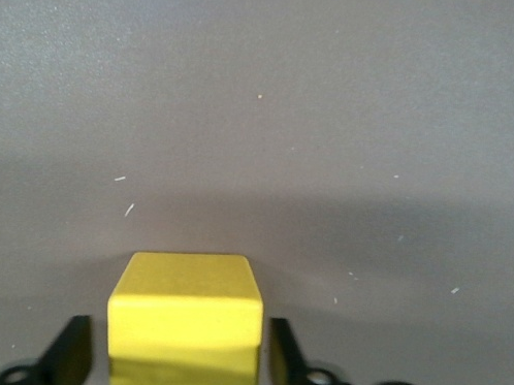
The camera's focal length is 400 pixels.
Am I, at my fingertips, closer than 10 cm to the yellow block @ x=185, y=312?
Yes

